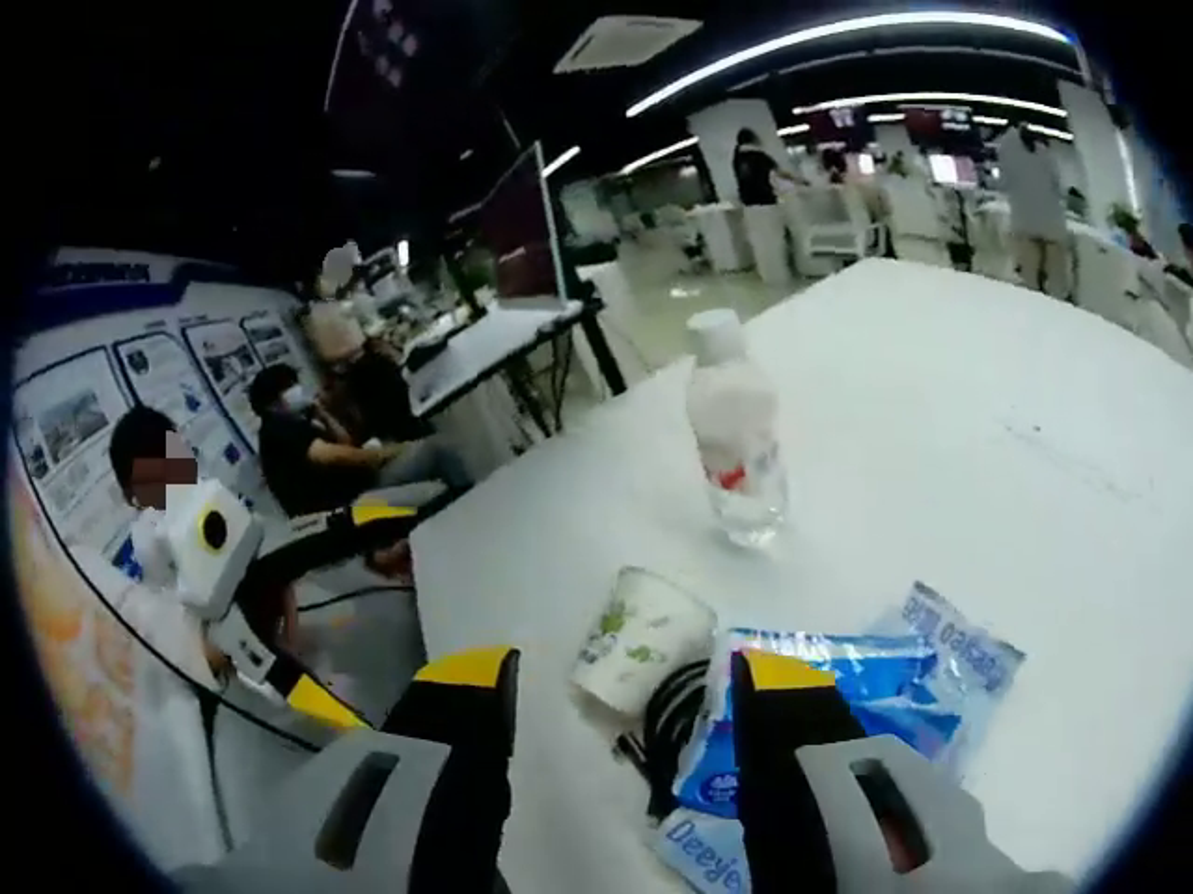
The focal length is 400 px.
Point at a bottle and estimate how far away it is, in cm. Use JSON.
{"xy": [731, 395], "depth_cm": 22.3}
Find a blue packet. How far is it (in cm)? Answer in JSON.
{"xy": [877, 669], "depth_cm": 15.2}
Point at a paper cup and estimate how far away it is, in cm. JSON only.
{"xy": [653, 628], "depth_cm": 20.9}
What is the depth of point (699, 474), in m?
0.388
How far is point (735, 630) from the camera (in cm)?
20.5
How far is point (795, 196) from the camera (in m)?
2.216
